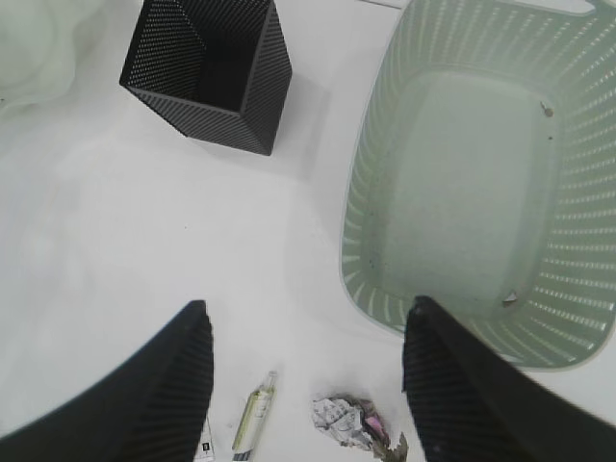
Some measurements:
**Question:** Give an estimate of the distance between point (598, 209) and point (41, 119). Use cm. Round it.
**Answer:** About 41 cm.

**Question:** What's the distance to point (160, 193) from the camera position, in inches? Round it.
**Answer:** About 14 in.

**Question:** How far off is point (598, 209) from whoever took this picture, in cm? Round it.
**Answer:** The camera is 29 cm from point (598, 209).

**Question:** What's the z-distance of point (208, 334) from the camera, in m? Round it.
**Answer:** Point (208, 334) sits about 0.11 m away.

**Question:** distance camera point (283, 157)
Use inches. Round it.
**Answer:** Maybe 14 in.

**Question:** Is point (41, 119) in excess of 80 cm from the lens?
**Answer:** No

